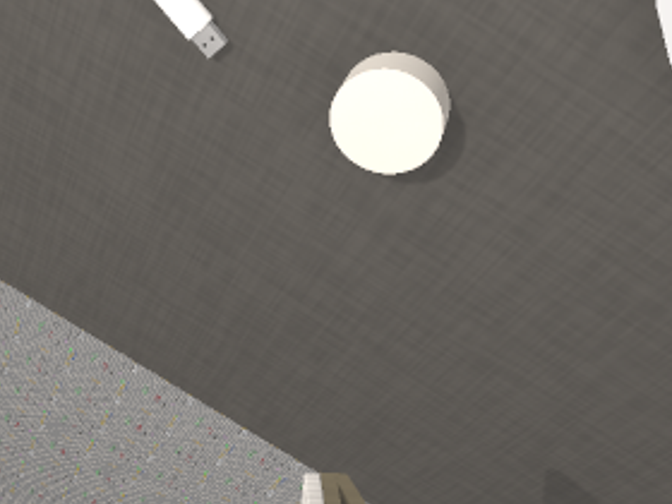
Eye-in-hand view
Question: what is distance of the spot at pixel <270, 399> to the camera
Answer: Approximately 0.483 m.

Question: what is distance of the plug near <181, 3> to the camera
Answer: Approximately 0.334 m.

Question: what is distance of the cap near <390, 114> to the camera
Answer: Approximately 0.328 m.

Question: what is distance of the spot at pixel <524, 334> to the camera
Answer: Approximately 0.402 m.

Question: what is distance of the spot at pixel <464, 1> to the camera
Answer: Approximately 0.314 m.

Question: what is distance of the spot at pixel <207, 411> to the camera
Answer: Approximately 1.938 m.

